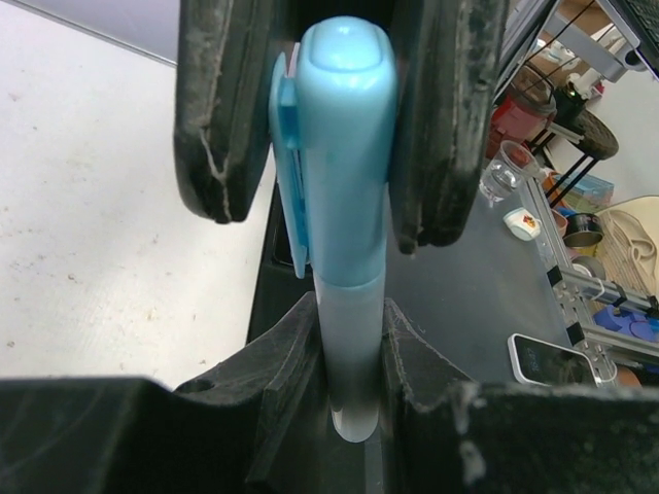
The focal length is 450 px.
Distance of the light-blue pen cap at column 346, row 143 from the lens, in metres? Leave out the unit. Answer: 0.061
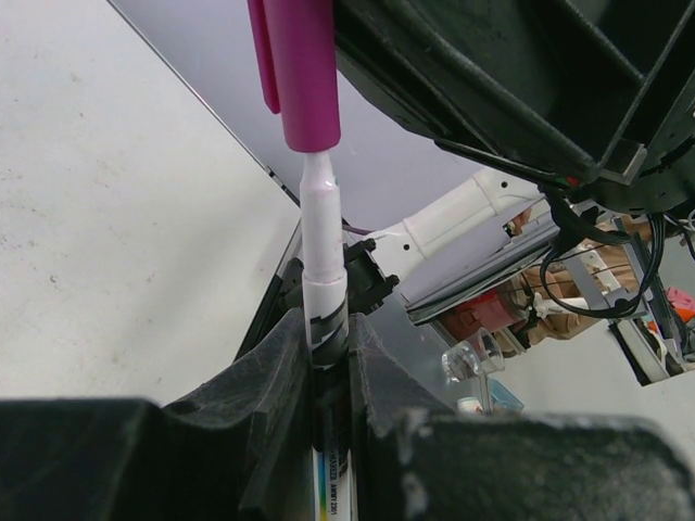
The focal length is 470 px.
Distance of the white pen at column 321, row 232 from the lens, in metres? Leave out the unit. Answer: 0.093
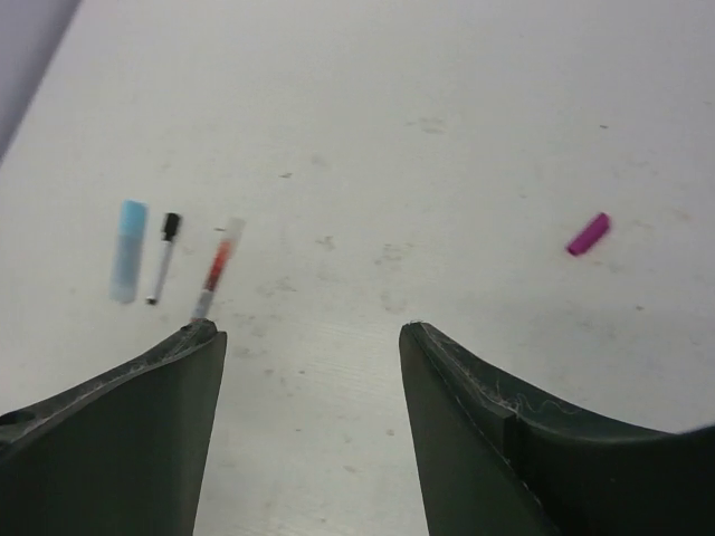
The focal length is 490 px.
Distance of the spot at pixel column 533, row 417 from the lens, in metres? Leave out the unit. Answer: 0.076
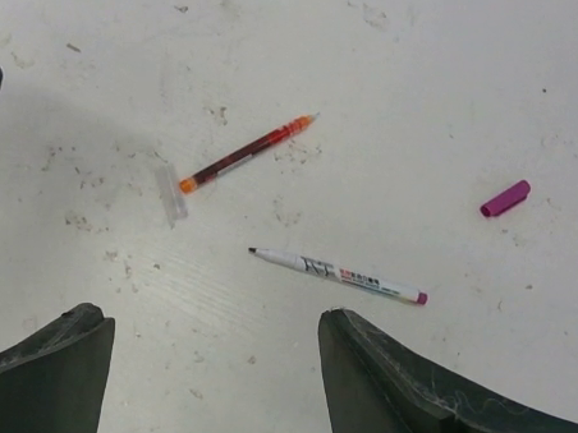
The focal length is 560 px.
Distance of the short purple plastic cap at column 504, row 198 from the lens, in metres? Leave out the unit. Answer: 0.451
